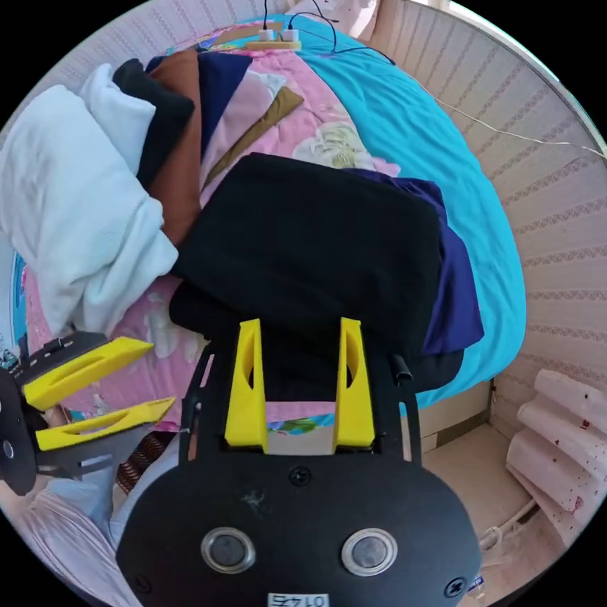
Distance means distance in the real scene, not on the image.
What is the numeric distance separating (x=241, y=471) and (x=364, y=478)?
0.034 metres

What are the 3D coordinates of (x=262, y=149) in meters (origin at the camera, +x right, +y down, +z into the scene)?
(-0.058, -0.226, 0.238)

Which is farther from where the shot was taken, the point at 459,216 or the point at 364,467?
the point at 459,216

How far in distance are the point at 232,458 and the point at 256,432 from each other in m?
0.014

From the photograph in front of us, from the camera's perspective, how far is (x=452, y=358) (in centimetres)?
17.8

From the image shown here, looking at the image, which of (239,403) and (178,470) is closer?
(178,470)

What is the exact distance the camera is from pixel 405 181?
8.54 inches

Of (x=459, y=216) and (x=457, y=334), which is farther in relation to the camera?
(x=459, y=216)

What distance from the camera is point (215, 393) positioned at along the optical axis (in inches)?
2.77

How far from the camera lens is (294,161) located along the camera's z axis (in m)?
0.172

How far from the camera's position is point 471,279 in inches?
7.31

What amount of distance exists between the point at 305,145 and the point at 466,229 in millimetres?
253

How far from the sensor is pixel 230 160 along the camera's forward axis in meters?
0.236

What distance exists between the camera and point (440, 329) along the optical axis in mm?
172

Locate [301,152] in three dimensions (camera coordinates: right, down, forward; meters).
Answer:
(-0.003, -0.209, 0.230)

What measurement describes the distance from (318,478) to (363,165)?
30.4cm

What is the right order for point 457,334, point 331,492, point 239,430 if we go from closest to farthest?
point 331,492 → point 239,430 → point 457,334

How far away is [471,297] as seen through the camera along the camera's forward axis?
0.594 ft

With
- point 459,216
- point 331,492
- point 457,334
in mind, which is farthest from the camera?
point 459,216

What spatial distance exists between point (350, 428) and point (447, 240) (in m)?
0.222

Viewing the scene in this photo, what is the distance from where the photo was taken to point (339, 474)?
4.0 cm

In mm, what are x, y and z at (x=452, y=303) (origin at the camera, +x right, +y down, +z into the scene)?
(156, -4, 173)
